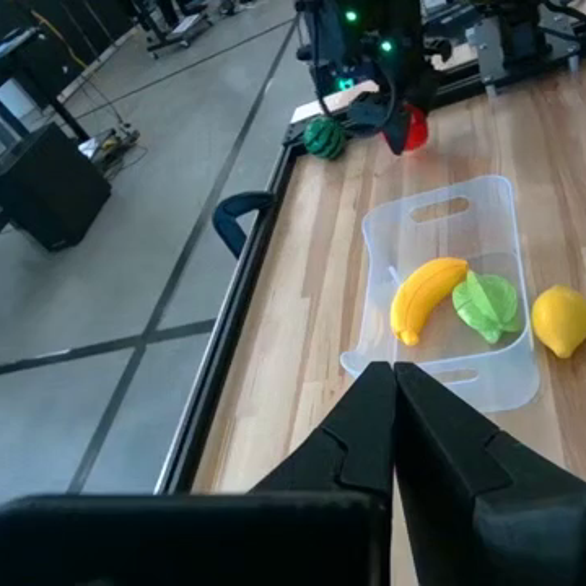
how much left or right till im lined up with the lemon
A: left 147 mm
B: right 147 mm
B

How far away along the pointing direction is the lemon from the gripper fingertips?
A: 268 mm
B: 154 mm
A

